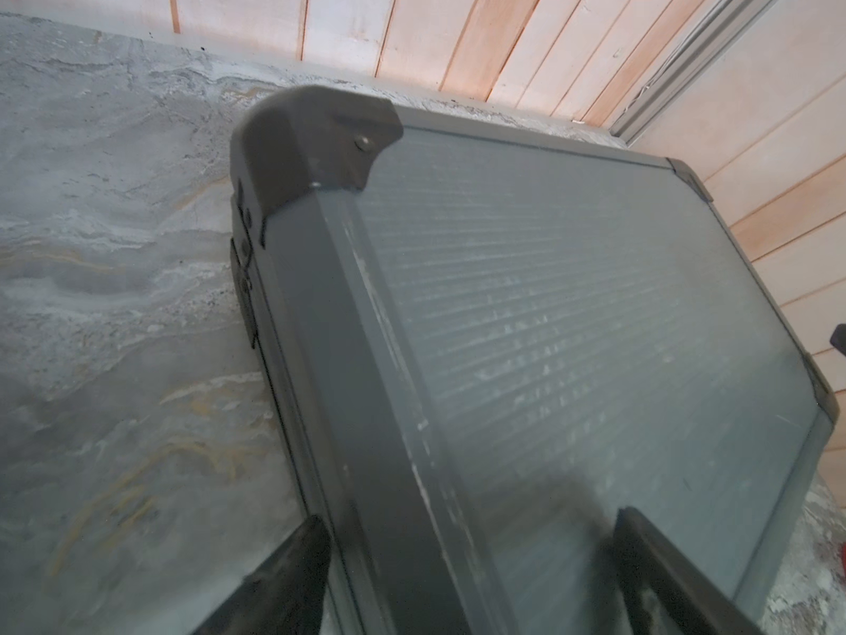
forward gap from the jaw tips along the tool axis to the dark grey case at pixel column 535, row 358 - 2.9 cm
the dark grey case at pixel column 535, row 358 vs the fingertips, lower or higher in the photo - higher
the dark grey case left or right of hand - right
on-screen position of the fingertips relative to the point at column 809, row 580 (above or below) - above
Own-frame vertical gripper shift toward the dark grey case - up
